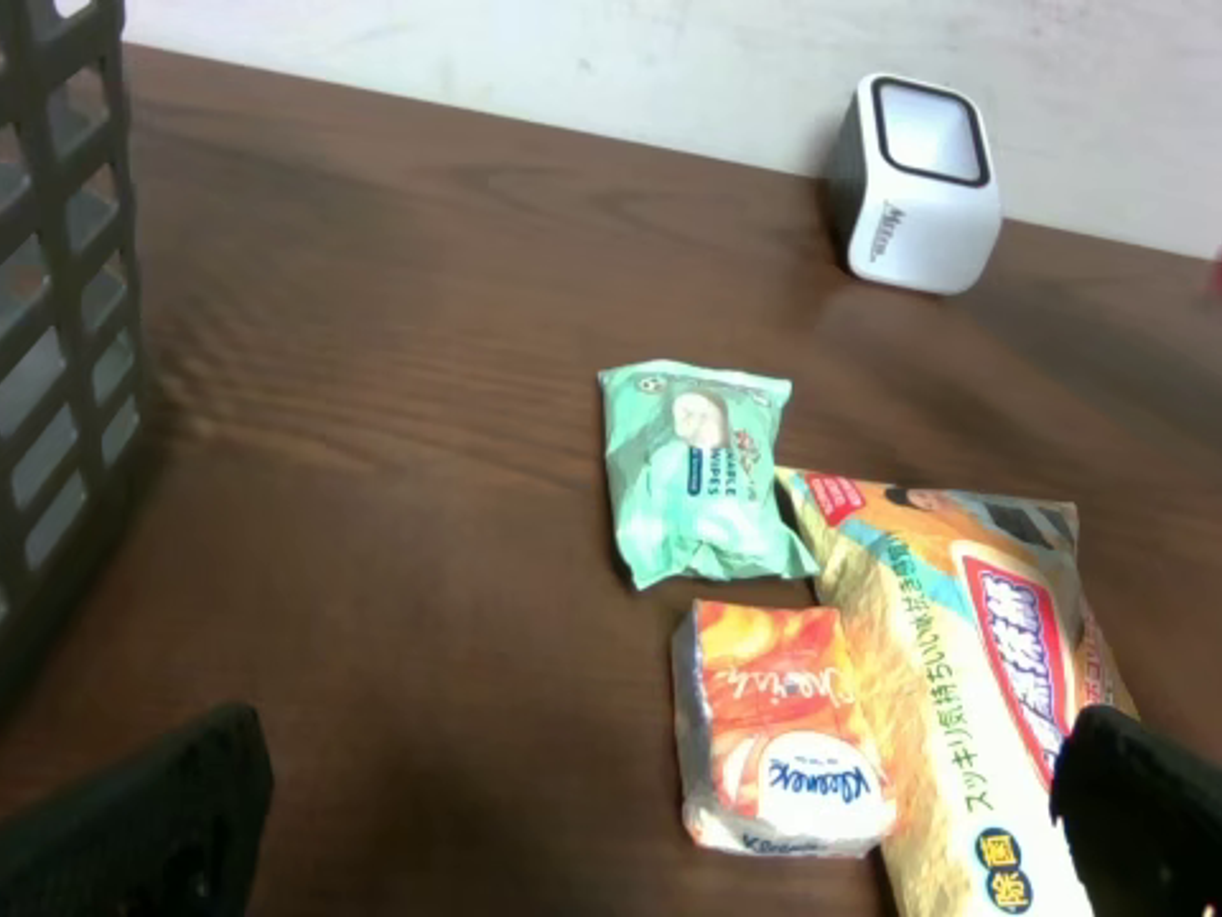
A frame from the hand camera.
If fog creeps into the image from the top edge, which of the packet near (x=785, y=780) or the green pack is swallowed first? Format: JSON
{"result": "the green pack"}
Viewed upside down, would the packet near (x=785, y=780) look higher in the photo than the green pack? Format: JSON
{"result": "yes"}
